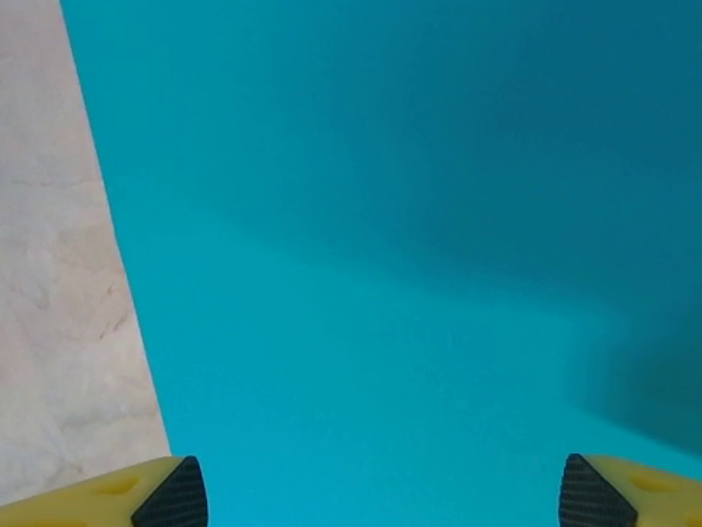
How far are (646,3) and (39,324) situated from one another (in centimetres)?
19.4

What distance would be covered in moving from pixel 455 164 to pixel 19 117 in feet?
0.421

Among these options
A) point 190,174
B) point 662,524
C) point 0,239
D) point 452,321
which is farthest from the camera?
point 0,239

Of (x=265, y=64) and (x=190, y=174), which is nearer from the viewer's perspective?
(x=265, y=64)

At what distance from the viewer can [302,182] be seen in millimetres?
118

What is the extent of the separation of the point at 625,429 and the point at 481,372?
28mm

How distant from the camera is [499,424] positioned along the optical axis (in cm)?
11.3

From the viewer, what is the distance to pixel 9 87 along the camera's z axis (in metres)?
0.158

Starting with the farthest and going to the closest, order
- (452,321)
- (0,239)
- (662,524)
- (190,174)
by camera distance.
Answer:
(0,239) → (190,174) → (452,321) → (662,524)

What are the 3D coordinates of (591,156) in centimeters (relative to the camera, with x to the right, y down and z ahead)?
(3.8, -1.7, 8.8)

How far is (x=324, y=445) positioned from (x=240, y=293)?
0.044 meters

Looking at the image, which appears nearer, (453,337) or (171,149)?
(453,337)

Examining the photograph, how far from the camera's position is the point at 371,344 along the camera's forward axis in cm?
12.3

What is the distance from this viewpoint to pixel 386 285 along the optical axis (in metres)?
0.116

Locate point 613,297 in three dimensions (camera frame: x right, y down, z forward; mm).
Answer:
(44, 6, 94)

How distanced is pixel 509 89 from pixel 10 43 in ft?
0.437

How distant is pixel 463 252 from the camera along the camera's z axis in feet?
0.344

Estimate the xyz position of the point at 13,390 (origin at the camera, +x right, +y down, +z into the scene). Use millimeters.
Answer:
(-129, 49, 220)

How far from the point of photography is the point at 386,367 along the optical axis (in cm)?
12.4

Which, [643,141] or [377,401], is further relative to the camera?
[377,401]

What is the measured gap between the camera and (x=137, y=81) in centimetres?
13.3

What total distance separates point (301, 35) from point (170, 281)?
0.246ft

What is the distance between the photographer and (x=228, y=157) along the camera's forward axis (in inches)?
4.99
